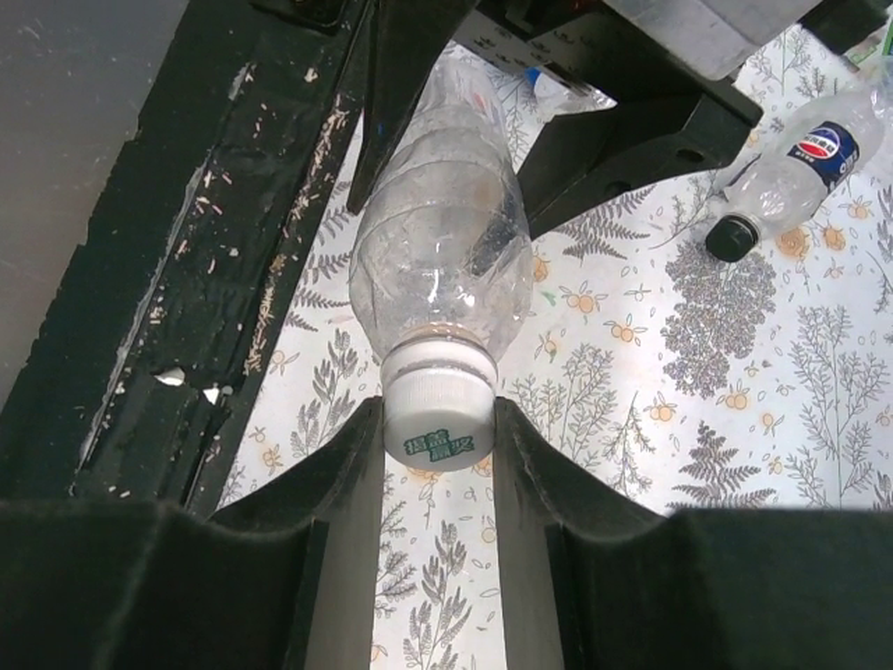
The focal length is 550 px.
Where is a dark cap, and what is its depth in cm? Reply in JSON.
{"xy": [733, 236], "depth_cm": 38.2}
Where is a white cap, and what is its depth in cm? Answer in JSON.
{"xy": [438, 383], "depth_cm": 13.3}
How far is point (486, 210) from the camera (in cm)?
16.6
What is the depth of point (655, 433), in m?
0.379
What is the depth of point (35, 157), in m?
0.364
